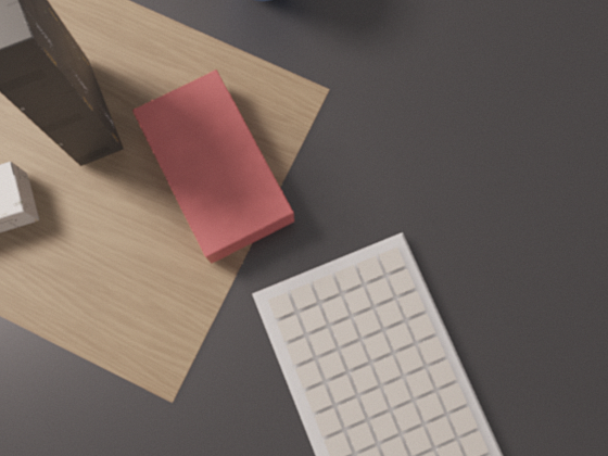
Depth estimate for the spot at pixel x=472, y=233, please. [cm] Digits only. -> 58.0
depth of the box at x=20, y=38
[cm] Digits only. -> 39.6
Does the gap between the lens and the spot at pixel x=229, y=122 exceed 120 cm? Reply YES or NO. -> NO
Estimate the distance between the camera and the spot at pixel x=267, y=408. [cm] Digits only. -> 55.2
Checking: how far is the spot at pixel x=63, y=359 from my camera right now (cm)? Digits only. -> 56.1
From the viewpoint of this shot, is the spot at pixel x=279, y=303 under 30 cm away? Reply YES or NO. -> NO
